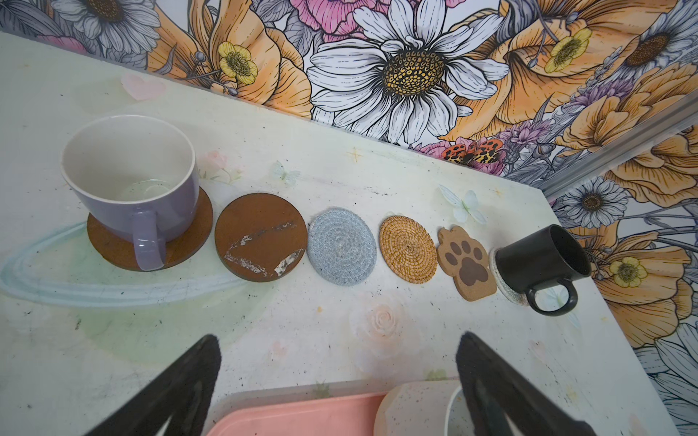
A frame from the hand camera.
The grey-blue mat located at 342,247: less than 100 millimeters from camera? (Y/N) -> N
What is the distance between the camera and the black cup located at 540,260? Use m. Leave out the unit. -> 0.379
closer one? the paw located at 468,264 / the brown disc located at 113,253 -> brown disc
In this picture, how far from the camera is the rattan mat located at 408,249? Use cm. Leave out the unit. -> 38.5
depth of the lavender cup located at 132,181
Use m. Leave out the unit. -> 0.258
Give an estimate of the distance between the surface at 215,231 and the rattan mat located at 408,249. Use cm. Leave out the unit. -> 27.3
